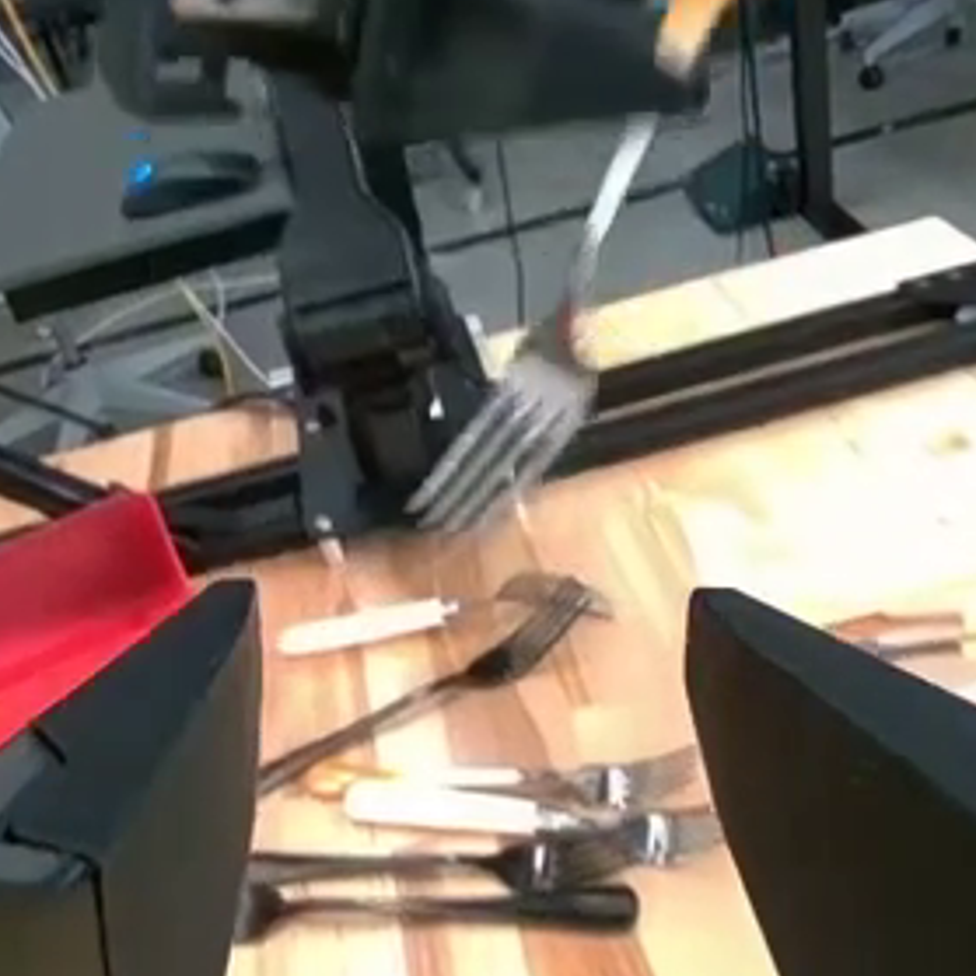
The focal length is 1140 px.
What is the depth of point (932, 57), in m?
3.341
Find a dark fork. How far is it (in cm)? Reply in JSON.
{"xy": [508, 659], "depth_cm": 54.0}
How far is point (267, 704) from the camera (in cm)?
55.8
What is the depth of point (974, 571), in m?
0.470
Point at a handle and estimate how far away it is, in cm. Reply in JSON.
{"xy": [386, 802], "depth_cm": 48.2}
